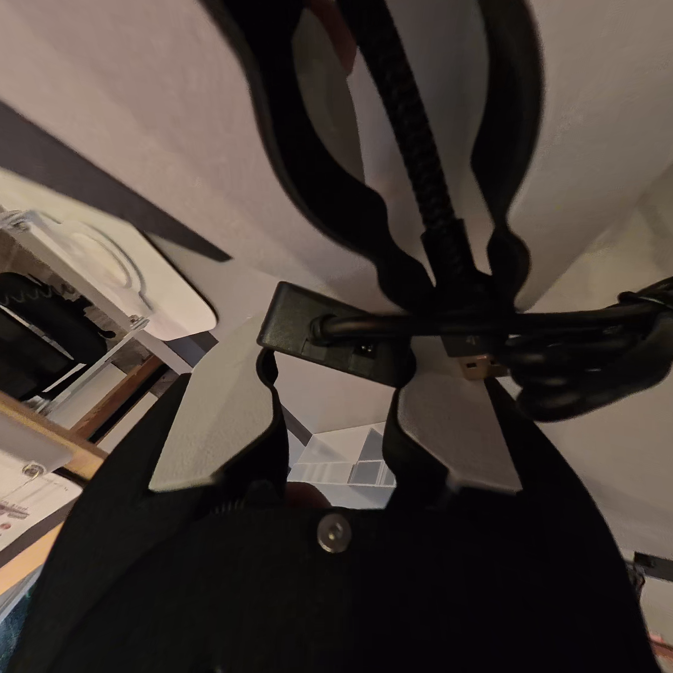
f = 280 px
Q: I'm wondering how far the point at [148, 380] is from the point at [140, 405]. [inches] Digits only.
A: 89.5
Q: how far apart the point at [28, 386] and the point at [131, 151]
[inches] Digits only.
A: 84.8
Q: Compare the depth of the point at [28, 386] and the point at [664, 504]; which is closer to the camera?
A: point at [664, 504]
